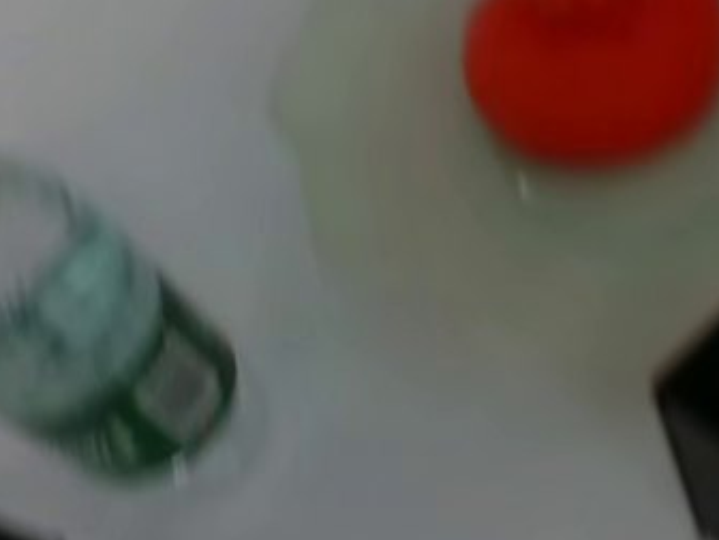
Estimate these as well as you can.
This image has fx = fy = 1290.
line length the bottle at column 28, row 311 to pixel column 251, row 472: 12.0 cm.
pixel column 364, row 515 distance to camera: 39.9 cm.
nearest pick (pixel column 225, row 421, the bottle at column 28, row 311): The bottle at column 28, row 311.
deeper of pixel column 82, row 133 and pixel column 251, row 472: Pixel column 82, row 133.
